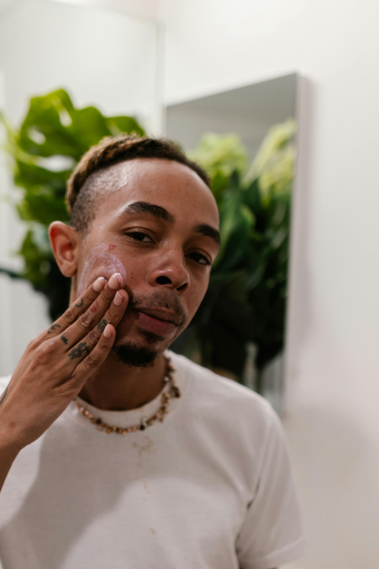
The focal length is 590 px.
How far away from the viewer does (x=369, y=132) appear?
1134 mm

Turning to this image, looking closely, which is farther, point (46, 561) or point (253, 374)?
point (253, 374)

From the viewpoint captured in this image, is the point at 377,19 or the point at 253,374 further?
the point at 253,374

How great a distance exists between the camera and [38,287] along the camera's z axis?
1.33 meters

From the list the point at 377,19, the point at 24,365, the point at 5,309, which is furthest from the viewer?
the point at 5,309

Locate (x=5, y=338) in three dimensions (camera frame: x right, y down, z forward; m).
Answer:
(-0.43, 0.13, 1.35)

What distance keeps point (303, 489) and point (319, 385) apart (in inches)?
9.2

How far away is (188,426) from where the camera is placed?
77 centimetres

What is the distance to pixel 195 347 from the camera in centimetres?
133

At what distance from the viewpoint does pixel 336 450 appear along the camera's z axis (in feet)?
3.91

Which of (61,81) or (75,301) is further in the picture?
(61,81)

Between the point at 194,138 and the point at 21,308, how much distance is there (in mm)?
594

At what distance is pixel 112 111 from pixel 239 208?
517 millimetres

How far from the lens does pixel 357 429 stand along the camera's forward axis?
116 cm

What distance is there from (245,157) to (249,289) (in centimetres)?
30

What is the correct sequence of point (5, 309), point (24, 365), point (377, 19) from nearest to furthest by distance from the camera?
1. point (24, 365)
2. point (377, 19)
3. point (5, 309)

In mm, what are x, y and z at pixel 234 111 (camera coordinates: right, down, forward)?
(98, -385, 1393)

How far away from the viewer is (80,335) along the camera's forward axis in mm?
596

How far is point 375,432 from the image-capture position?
112 cm

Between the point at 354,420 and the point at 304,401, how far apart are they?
13 cm

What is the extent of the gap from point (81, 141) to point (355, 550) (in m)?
1.03

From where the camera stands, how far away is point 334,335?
47.4 inches

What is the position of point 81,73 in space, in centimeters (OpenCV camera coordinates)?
(-27, -51, 150)
